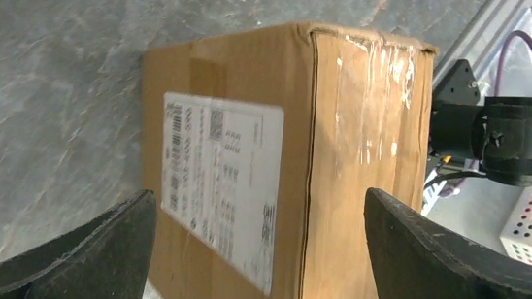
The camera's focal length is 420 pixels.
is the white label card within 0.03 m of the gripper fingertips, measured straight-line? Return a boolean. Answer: false
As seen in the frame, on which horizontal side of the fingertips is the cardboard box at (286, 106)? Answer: right
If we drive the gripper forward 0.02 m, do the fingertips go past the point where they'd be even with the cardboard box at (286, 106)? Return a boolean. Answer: false
